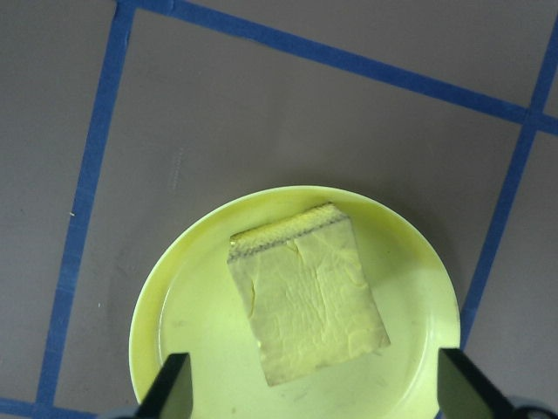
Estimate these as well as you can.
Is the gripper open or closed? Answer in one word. Open
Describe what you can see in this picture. A pale yellow, roughly rectangular item with a crinkled surface lies on a round yellow plate. The plate sits on a grey surface marked with crossing blue lines. Dark gripper tips show at the bottom edge of the view.
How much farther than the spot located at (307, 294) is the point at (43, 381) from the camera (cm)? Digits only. 6
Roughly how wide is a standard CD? A standard CD is about 12 centimetres across.
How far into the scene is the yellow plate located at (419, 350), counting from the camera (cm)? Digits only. 25
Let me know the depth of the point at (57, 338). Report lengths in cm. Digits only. 23
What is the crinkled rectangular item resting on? It is resting on the round yellow plate.
